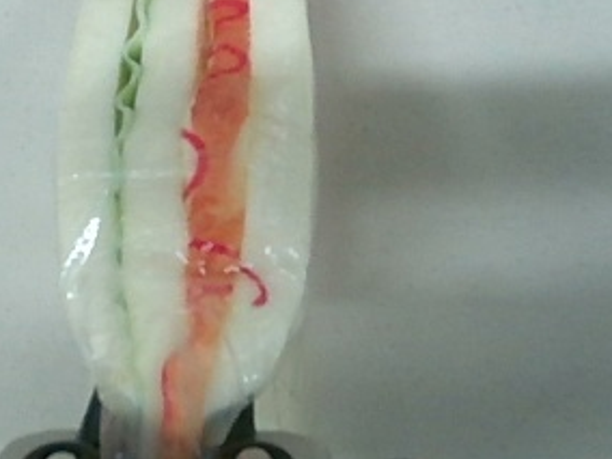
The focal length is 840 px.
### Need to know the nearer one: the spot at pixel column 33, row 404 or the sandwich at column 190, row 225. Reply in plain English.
The nearer to the camera, of the spot at pixel column 33, row 404 and the sandwich at column 190, row 225, is the sandwich at column 190, row 225.

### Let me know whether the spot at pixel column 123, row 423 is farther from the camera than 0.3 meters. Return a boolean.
false

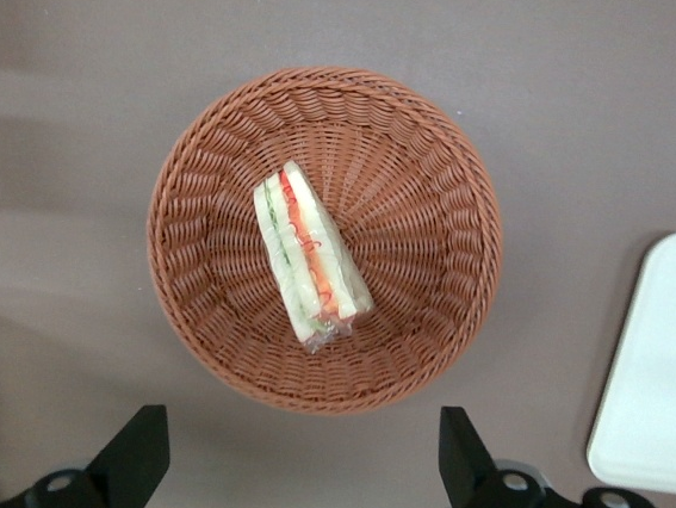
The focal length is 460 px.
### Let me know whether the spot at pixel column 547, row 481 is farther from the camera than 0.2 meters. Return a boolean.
true

